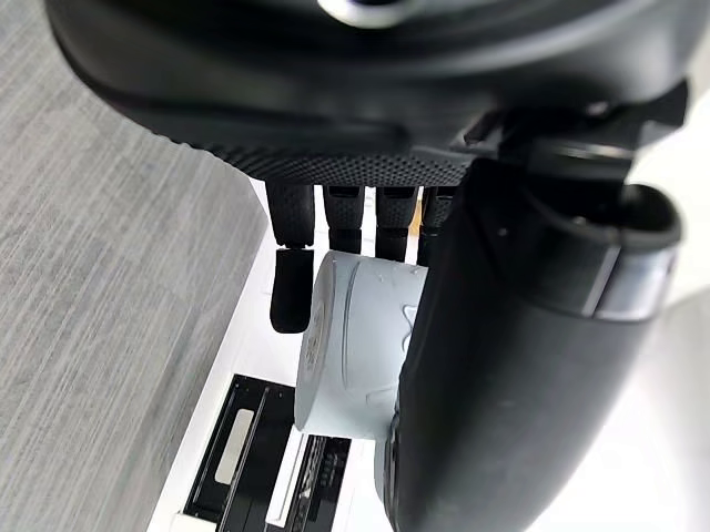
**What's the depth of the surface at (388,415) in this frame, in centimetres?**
10.2 cm from the camera.

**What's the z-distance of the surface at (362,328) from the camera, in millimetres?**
I'd say 106 mm.

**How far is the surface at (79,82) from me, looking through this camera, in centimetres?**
73.0 cm or so.

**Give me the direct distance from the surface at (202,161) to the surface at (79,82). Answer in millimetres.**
Best guess: 478 mm.

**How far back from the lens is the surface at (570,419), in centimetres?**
I'd estimate 4.9 cm.

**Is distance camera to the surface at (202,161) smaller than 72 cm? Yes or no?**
no

